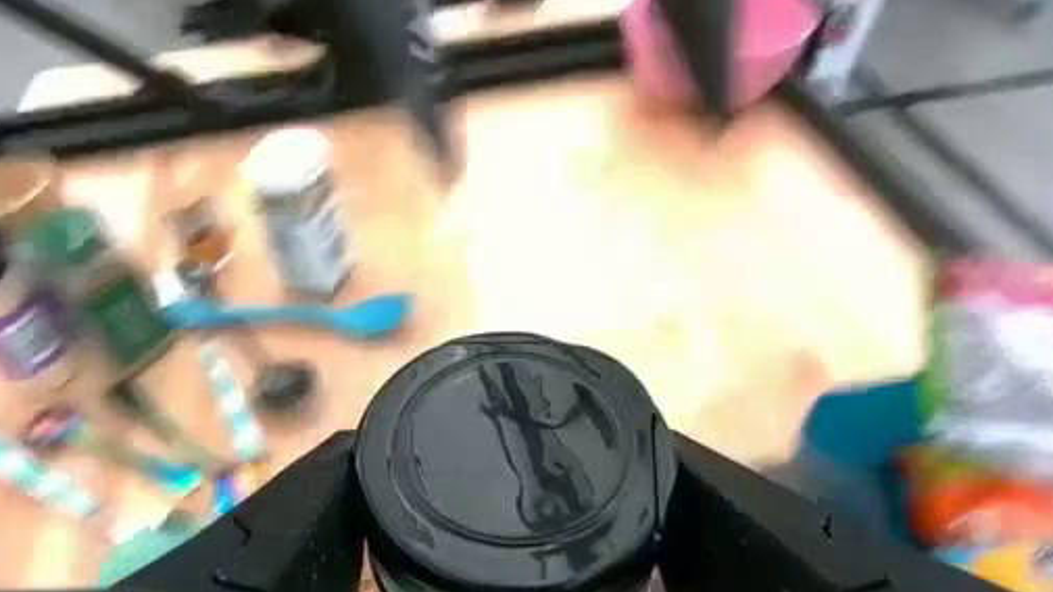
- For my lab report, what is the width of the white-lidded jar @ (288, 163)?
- Close to 4.9 cm.
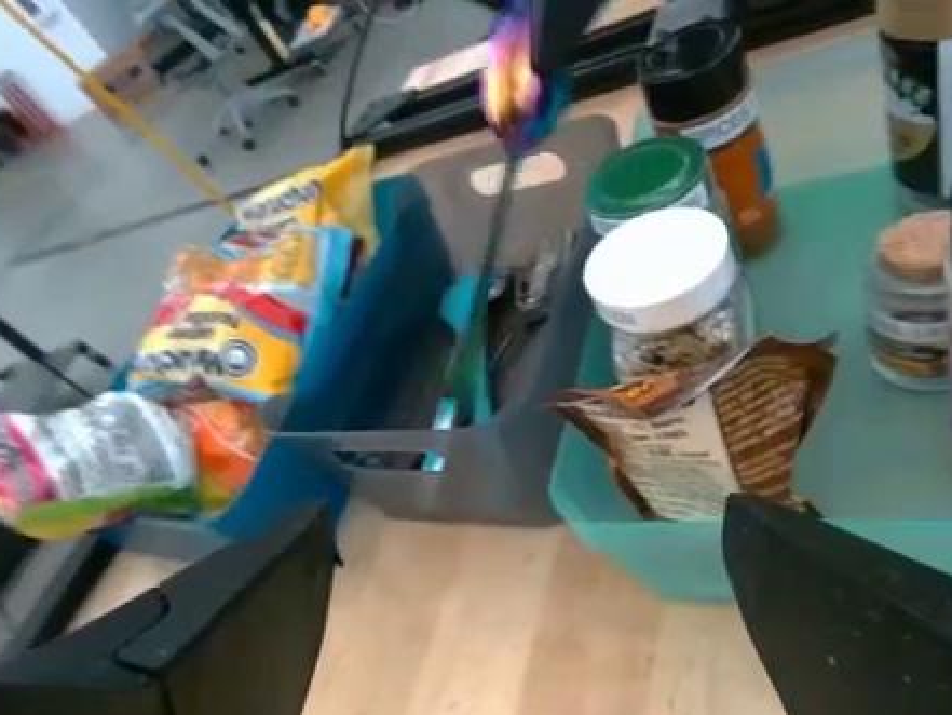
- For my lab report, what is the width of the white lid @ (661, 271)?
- Close to 4.2 cm.
